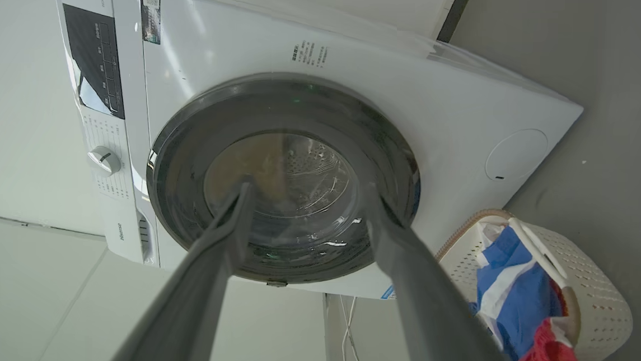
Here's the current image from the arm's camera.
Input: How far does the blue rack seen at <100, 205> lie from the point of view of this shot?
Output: The camera can't see the blue rack from here.
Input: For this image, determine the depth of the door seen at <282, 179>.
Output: About 54.7 centimetres
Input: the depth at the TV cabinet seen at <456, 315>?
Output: I can't spot any TV cabinet.
